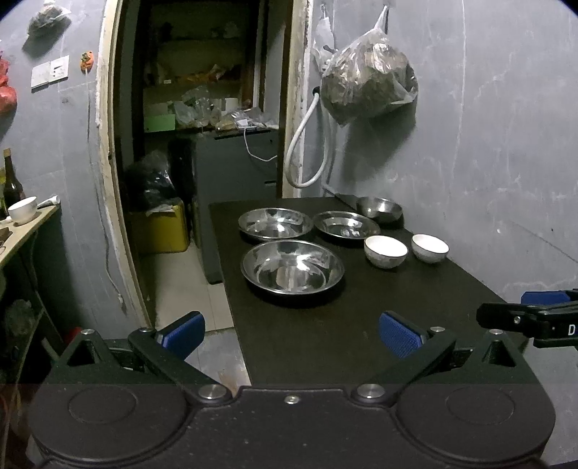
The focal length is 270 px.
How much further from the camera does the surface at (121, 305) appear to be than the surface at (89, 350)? approximately 3.1 ft
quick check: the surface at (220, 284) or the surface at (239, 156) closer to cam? the surface at (239, 156)
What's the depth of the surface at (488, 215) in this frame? approximately 1.4 ft
